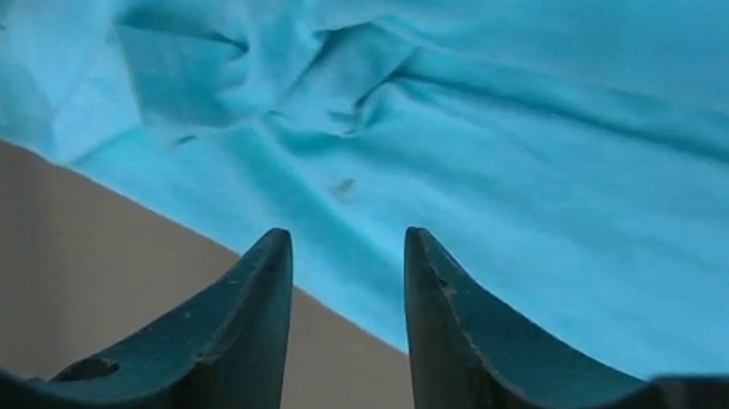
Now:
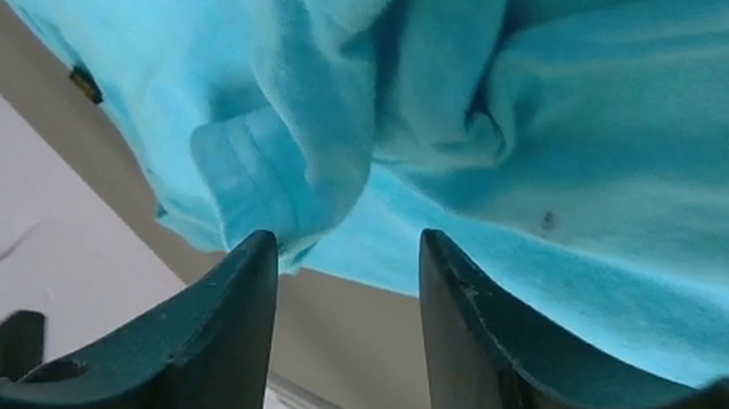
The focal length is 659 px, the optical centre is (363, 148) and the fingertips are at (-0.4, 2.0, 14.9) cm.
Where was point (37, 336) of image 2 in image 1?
out of view
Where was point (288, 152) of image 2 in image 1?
[205, 73]
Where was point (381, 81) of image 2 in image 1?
[313, 61]
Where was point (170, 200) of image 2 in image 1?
out of view
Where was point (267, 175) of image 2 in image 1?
[182, 79]
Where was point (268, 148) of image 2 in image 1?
[191, 64]
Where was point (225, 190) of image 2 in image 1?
[145, 74]
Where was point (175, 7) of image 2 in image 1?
out of view
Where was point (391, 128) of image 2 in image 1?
[296, 91]
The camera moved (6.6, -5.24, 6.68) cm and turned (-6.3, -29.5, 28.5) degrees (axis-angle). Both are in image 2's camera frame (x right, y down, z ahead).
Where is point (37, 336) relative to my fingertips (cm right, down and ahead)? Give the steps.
In image 1: out of view, so can't triangulate
Depth ~ 25.5 cm
Right of the camera ~ -12.8 cm
Down from the camera ~ 7.4 cm
From the fingertips = (right, down, depth) - fingertips = (-12.8, 7.4, 25.5) - (-0.4, 2.0, 14.9) = (-12.4, 5.4, 10.6) cm
Between the fingers? no
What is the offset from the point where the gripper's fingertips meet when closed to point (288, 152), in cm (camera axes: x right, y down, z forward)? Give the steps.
In image 1: (205, 73)
Lens distortion: small
With the camera's turn undone = (205, 73) rotated by (6.3, 29.5, -28.5) degrees = (502, 1)
Shift in x = 502 - 288 = 214 px
Pixels from centre = 502 - 363 = 139 px
Depth = (focal length * move right - pixels from centre * move ahead) / shift = (659 * 6.6 - 139 * 6.68) / 214 = (4349.4 - 928.52) / 214 = 3420.88 / 214 = 16.0 cm
Right of the camera = (x - centre x) * depth / focal length = (288 - 363) * 16.0 / 659 = -1.8 cm
Down from the camera = (y - centre y) * depth / focal length = (152 - 148) * 16.0 / 659 = 0.1 cm
From the fingertips = (right, down, depth) - fingertips = (-1.8, 0.1, 16.0) - (-0.4, 2.0, 14.9) = (-1.4, -1.9, 1.1) cm
Between the fingers? no
